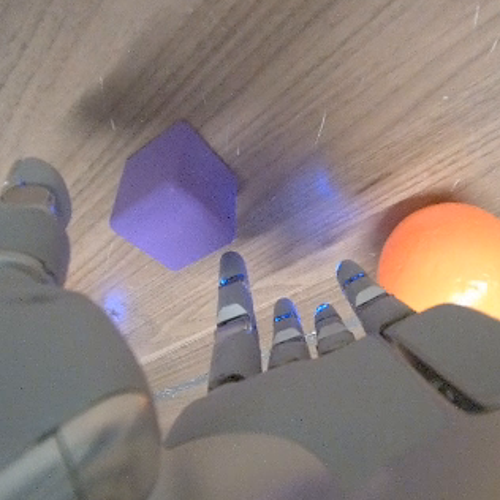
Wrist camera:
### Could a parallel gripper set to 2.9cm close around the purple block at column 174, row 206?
no

